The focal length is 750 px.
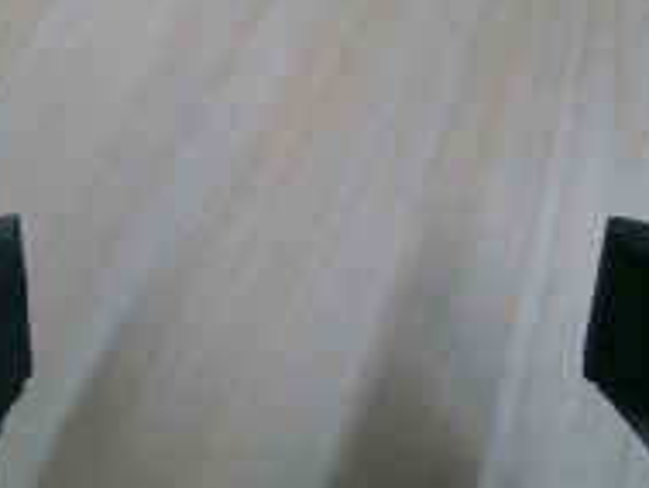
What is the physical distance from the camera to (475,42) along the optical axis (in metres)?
0.16

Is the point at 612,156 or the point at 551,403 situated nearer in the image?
the point at 551,403

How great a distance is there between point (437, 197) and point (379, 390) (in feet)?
0.13

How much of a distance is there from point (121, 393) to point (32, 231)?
0.03 metres

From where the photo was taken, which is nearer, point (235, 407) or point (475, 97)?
point (235, 407)

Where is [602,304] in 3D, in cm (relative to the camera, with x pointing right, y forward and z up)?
(3.4, 9.6, -0.7)

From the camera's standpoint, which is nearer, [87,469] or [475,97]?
[87,469]

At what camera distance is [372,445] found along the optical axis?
0.408 ft

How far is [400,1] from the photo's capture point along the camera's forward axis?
0.16m

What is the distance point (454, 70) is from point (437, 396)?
68 mm

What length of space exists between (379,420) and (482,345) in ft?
0.08

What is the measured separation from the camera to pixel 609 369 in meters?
0.10

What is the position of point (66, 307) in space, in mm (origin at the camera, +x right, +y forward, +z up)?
(-44, 123, -11)

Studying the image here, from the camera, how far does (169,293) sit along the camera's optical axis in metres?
0.13

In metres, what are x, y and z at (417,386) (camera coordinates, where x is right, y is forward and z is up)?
(0.015, 0.129, -0.024)

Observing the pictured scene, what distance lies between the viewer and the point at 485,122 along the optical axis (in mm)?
153

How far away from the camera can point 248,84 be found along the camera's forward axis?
0.15 meters

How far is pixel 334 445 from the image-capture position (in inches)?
4.85

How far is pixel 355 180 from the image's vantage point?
14.2 cm

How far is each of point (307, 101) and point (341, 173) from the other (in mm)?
17

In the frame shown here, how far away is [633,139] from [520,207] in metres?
0.03
